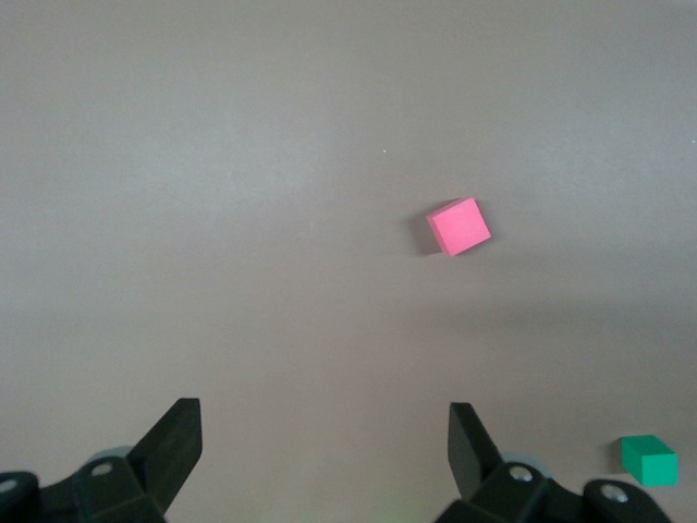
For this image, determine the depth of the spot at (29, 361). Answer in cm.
67.8
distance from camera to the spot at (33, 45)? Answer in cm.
60.5
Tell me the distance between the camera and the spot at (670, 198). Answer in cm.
60.1
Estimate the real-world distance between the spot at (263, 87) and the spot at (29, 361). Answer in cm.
57.4
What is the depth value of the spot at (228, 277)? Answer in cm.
64.4
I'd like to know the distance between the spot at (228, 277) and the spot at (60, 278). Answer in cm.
26.8
